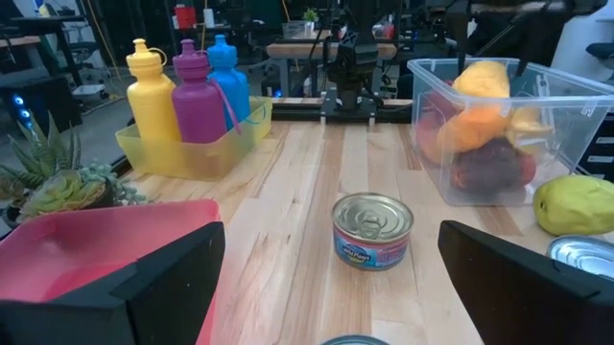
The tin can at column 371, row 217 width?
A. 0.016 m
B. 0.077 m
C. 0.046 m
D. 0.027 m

B

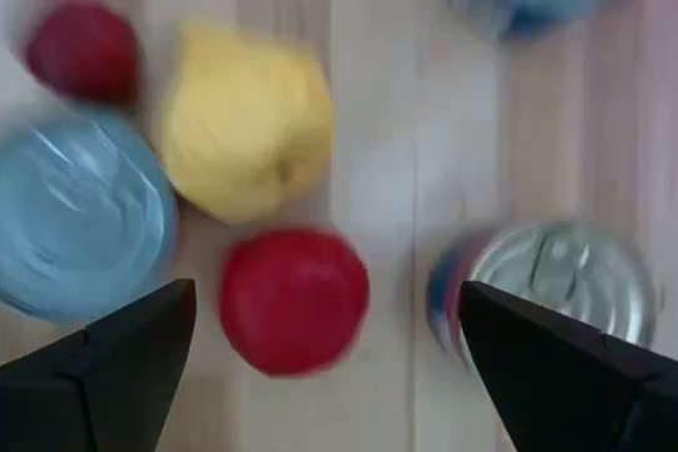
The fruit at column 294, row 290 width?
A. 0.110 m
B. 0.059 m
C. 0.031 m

B

